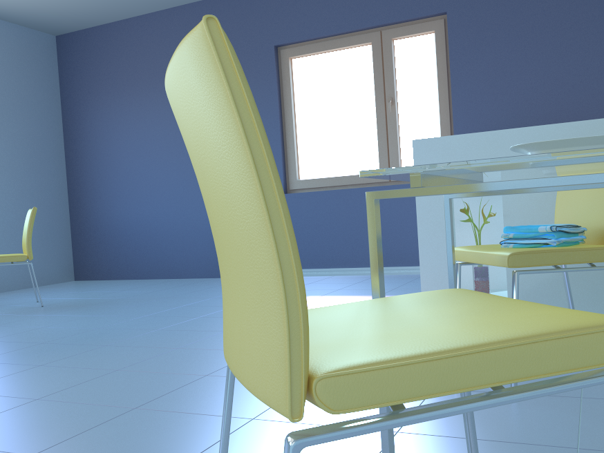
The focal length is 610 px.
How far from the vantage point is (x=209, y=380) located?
2.01 metres

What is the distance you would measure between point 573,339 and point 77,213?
6230mm

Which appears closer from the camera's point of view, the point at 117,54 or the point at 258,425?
the point at 258,425

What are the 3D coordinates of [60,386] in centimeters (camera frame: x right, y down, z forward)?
(-81, 54, 207)

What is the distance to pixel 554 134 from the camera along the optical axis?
228 centimetres

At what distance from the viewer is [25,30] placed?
5.99 m

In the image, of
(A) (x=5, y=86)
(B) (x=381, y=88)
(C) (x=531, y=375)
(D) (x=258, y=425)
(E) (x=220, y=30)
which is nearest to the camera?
(E) (x=220, y=30)

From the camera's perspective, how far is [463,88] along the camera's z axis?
4.56 meters

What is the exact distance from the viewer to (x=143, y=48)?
5841 mm

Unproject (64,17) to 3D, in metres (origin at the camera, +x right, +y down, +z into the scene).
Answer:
(-2.21, -1.94, 5.78)

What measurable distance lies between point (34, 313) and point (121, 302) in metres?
0.56

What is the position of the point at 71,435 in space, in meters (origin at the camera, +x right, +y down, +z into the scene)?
(-0.58, 0.53, 1.56)

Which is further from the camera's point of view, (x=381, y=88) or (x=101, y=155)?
(x=101, y=155)

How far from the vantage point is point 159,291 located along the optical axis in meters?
4.83

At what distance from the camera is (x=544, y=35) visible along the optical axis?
4.31 meters

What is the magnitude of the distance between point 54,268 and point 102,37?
232 cm

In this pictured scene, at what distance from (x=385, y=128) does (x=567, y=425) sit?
3.72 meters

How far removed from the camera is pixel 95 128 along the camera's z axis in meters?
6.14

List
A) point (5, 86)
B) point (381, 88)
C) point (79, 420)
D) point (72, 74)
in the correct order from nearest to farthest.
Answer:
point (79, 420)
point (381, 88)
point (5, 86)
point (72, 74)

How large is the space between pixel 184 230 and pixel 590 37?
3.70 metres

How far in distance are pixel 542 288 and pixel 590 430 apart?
1044mm

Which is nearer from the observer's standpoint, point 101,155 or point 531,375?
point 531,375

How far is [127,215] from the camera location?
6014 mm
